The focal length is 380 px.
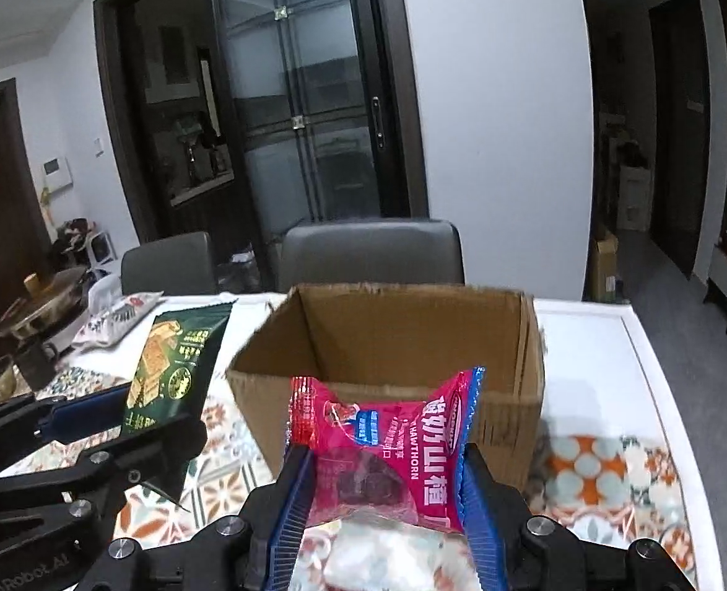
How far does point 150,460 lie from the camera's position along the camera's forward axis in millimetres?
107

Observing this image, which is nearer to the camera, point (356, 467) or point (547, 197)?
point (356, 467)

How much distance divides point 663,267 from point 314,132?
2.46 meters

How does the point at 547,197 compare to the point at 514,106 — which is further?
the point at 547,197

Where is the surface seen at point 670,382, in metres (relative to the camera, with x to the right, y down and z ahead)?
(1.323, 0.323, 1.220)

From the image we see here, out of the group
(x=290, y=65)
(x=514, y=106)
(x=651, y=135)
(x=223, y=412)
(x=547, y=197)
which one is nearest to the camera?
(x=223, y=412)

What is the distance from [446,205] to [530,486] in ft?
3.80

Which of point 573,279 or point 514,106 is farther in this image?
point 573,279

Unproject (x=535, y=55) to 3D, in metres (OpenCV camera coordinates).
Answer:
(0.532, -0.805, 0.971)

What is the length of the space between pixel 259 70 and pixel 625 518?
5.749 ft

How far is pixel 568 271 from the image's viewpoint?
128.7 cm

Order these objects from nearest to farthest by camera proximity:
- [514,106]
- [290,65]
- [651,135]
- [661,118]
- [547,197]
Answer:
[514,106] → [547,197] → [290,65] → [661,118] → [651,135]

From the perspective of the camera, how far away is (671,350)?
1.39 meters

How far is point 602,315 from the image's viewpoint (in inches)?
20.68

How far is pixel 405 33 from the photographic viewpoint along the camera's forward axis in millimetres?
1065

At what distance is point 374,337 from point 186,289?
72.8cm

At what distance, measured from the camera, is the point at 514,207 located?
125.2 centimetres

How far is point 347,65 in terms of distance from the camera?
1.28m

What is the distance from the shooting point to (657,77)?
205.3 centimetres

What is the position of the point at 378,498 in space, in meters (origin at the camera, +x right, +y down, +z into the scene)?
(0.004, 0.060, 0.103)

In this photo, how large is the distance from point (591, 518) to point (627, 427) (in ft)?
0.42

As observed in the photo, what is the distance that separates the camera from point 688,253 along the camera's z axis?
1969mm

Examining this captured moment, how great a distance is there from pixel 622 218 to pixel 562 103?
7.935 feet
